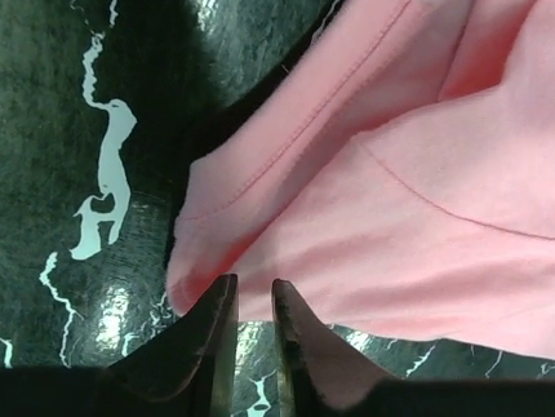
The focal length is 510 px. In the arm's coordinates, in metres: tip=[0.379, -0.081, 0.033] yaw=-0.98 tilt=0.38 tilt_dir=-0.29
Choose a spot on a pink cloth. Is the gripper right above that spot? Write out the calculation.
Pink cloth: at (456, 172)
Spot straight below the gripper: (246, 270)
Error right in the image ≈ 0.063 m
Error up in the image ≈ 0.029 m
Image right, in the arm's axes = (cos(yaw), sin(yaw)) = (cos(-0.98), sin(-0.98)) = (0.557, -0.830)
Image up, in the arm's axes = (-sin(yaw), cos(yaw)) = (0.830, 0.557)
Move = error right × image right + error up × image up = 0.063 × (0.557, -0.830) + 0.029 × (0.830, 0.557) = (0.059, -0.036) m
Goal = tip + move = (0.379, -0.081) + (0.059, -0.036) = (0.438, -0.117) m
Length of the move = √(0.059² + (-0.036)²) = 0.069 m
Lined up (within 0.02 m)? 0.069 ≥ 0.02, so no
